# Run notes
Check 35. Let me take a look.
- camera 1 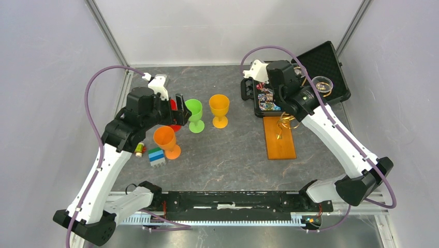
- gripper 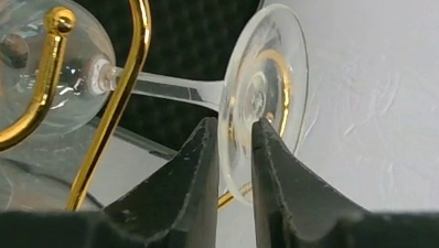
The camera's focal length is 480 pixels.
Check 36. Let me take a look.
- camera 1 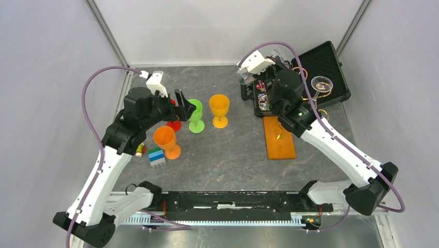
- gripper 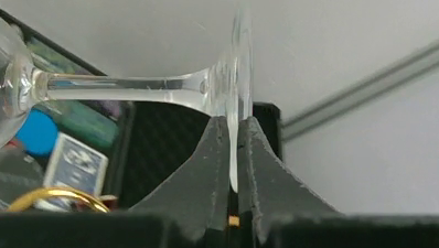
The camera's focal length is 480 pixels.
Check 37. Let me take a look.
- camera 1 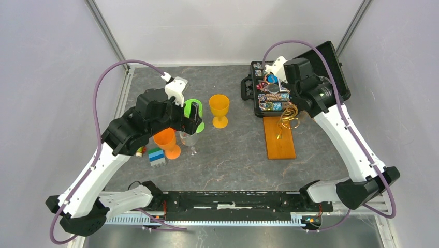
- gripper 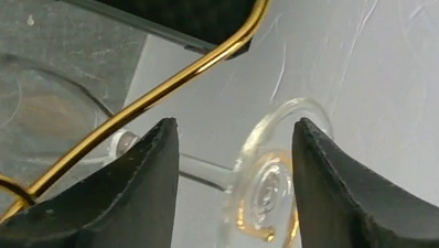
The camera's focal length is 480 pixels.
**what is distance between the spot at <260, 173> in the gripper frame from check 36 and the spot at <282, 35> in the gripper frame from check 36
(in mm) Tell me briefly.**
About 581 millimetres.

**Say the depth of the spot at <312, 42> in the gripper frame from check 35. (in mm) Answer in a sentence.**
The depth is 604 millimetres.

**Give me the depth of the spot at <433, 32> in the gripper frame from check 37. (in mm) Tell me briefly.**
About 436 millimetres from the camera.

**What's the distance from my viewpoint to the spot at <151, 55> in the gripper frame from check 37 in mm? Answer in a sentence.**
That's 582 millimetres.

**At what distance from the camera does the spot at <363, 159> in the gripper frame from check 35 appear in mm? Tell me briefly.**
526 millimetres.

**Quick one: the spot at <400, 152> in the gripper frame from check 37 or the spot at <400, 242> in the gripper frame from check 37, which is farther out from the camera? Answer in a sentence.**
The spot at <400, 152> in the gripper frame from check 37 is more distant.

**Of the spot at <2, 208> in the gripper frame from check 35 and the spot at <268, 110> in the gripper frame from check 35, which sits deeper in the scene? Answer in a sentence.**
My answer is the spot at <2, 208> in the gripper frame from check 35.

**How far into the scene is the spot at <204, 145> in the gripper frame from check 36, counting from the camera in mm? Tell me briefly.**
Around 117 millimetres.

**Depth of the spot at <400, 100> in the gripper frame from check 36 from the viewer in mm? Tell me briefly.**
About 679 millimetres.

